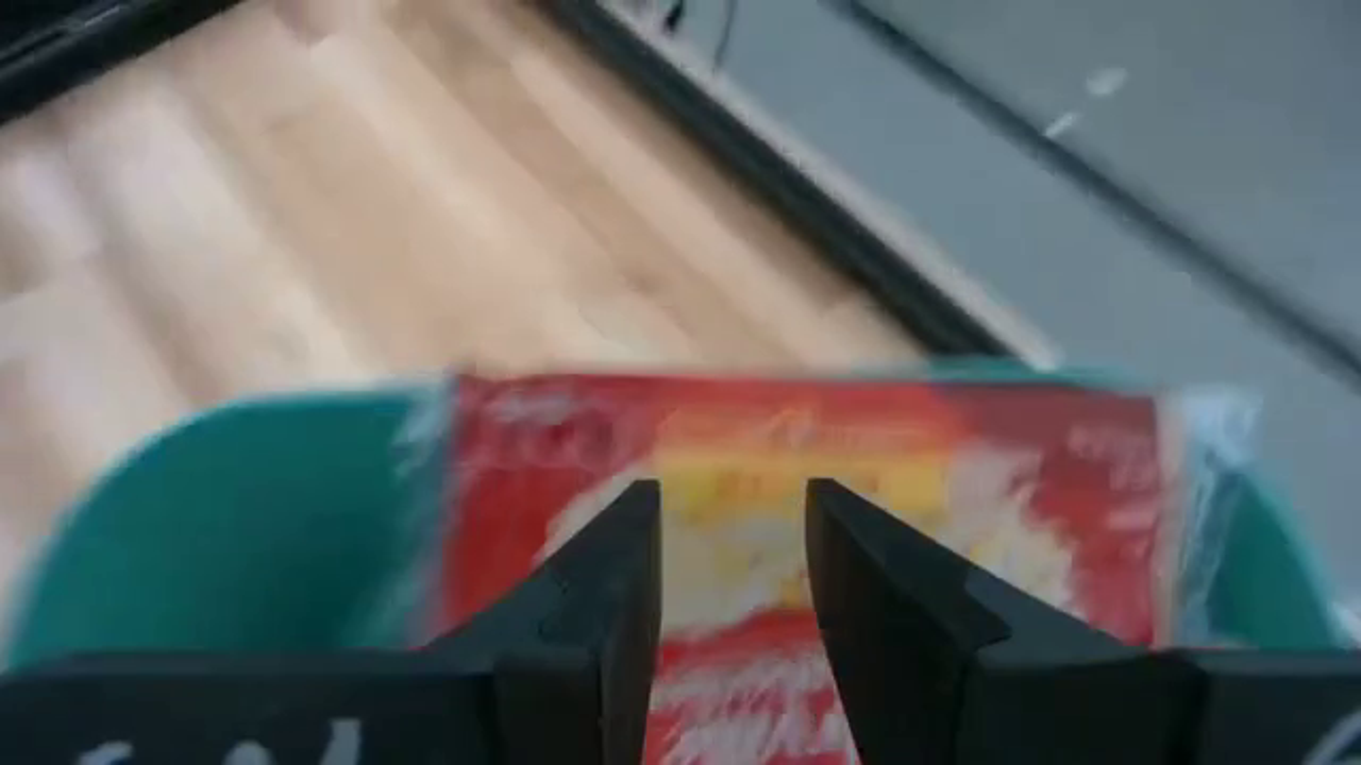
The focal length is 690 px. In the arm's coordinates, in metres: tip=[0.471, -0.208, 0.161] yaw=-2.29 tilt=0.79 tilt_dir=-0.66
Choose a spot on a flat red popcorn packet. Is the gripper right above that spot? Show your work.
Flat red popcorn packet: at (734, 521)
Where the gripper would land: (736, 543)
Error right in the picture ≈ -0.001 m
Error up in the picture ≈ 0.004 m
Picture right, in the arm's axes = (cos(yaw), sin(yaw)) = (cos(-2.29), sin(-2.29)) = (-0.659, -0.752)
Picture up, in the arm's axes = (-sin(yaw), cos(yaw)) = (0.752, -0.659)
Move = error right × picture right + error up × picture up = -0.001 × (-0.659, -0.752) + 0.004 × (0.752, -0.659) = (0.004, -0.002) m
Target = tip + move = (0.471, -0.208) + (0.004, -0.002) = (0.475, -0.210) m
Distance to move = √(0.004² + (-0.002)²) = 0.004 m
Lined up (within 0.02 m)? 0.004 < 0.02, so yes
